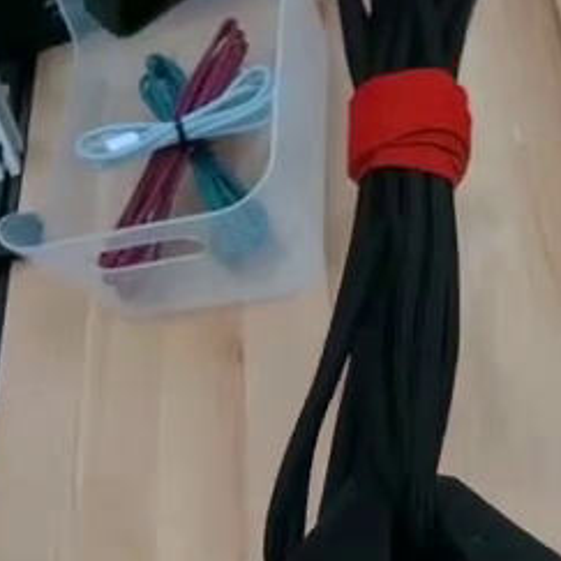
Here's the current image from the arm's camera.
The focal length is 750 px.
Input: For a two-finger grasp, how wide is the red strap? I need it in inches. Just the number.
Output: 0.7
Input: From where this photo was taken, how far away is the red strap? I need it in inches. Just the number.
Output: 4.3
